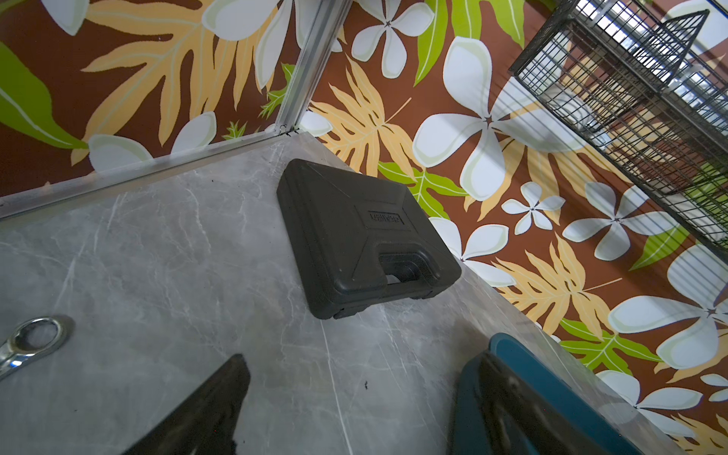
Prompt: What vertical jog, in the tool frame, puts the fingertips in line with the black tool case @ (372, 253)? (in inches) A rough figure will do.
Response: down by 3

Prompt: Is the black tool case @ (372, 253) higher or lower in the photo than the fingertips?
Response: higher

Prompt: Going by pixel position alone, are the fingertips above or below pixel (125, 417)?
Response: above

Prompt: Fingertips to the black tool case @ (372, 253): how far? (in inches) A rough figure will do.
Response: 7

